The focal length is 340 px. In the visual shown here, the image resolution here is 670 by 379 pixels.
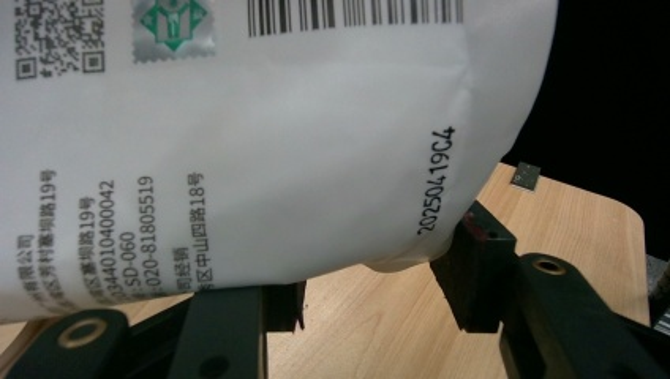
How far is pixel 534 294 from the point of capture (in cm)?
6.1

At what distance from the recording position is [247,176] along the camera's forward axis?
0.183ft

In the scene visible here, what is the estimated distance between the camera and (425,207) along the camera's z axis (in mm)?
64

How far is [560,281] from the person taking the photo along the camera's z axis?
6.4cm

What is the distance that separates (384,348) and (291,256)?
5.69 inches

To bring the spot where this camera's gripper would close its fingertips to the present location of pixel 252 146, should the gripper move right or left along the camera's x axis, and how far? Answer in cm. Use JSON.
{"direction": "left", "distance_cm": 2.3}

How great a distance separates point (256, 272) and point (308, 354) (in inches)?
5.34

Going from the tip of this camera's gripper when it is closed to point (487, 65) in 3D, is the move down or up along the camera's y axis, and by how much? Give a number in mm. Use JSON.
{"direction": "up", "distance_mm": 28}

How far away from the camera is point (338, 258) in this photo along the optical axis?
6.6 cm

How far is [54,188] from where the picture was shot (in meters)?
0.054

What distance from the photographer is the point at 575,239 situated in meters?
0.261

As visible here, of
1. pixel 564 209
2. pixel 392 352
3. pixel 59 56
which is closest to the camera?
pixel 59 56

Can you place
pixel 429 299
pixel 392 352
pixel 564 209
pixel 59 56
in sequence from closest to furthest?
pixel 59 56, pixel 392 352, pixel 429 299, pixel 564 209

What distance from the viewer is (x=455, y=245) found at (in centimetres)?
8.0

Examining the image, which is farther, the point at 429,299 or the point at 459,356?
the point at 429,299

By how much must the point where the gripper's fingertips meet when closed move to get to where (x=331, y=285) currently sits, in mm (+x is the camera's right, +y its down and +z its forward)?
(-12, 52, 101)

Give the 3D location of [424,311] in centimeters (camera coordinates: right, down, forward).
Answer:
(5.3, 7.2, 20.3)

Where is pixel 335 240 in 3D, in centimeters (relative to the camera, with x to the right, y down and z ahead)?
(0.0, 0.9, 6.3)

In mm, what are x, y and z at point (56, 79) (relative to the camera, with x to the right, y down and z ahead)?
(-44, -18, 54)

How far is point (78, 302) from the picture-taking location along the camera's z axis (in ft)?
0.197

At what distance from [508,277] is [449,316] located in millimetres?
143

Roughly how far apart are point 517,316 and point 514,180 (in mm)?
284

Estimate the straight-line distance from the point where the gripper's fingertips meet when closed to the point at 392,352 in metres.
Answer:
0.106

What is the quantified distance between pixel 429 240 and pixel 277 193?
0.110 ft

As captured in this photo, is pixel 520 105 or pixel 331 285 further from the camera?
pixel 331 285
